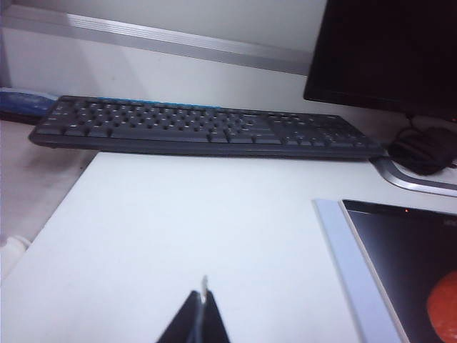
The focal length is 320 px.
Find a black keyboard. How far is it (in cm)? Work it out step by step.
Location: (201, 128)
Endpoints: (41, 120), (380, 145)
Apparent span = √((380 - 41)² + (145 - 120)²) = 340 px
Physical span ≈ 42.9 cm
Depth = focal length · physical span / apparent span = 320 · 42.9 / 340 = 40.4 cm
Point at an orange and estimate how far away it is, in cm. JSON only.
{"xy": [444, 308], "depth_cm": 24.0}
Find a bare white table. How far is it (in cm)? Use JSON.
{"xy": [179, 229], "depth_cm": 27.5}
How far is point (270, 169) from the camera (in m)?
0.394
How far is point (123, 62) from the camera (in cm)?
54.3
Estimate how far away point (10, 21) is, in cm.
50.3
